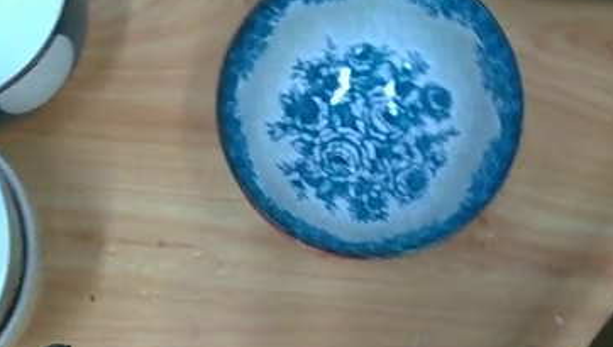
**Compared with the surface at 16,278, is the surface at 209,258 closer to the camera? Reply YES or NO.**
NO.

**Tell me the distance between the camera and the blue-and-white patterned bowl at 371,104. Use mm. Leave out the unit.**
339

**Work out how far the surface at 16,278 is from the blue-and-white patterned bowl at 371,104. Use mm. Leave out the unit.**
170

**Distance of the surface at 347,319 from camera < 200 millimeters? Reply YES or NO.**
NO.

